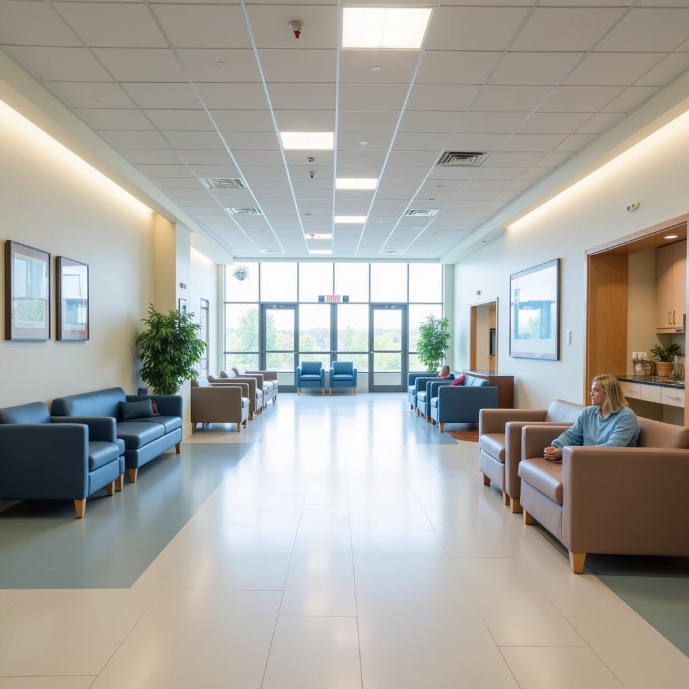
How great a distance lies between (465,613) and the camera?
2811 millimetres

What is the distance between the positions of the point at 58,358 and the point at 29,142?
219cm

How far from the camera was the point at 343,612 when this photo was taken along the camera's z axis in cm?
281

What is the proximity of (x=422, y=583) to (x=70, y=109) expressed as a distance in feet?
16.6

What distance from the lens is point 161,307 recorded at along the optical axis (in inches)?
329

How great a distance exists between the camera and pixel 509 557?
3.62 meters

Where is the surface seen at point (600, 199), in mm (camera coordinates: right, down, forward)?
(3074, -1741, 6234)

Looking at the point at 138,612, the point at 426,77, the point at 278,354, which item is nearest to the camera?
the point at 138,612

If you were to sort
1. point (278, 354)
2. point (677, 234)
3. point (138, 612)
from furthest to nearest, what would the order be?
point (278, 354), point (677, 234), point (138, 612)

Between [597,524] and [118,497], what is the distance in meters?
4.19

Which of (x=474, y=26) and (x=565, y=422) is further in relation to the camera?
(x=565, y=422)

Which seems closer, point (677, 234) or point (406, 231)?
point (677, 234)

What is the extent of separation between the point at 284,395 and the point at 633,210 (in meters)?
10.7

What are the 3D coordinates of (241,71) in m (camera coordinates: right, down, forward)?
(-0.83, -2.20, 4.20)

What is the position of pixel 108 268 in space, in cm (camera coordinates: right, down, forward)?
(-310, -100, 682)

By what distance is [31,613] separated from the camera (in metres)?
2.81

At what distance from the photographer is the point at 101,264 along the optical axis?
21.7ft

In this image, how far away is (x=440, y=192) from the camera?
7699 millimetres

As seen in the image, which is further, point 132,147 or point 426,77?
point 132,147

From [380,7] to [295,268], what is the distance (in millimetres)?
11619

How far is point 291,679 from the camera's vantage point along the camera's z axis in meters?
2.24

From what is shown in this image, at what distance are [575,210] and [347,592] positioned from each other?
19.3 ft

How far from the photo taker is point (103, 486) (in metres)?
4.85
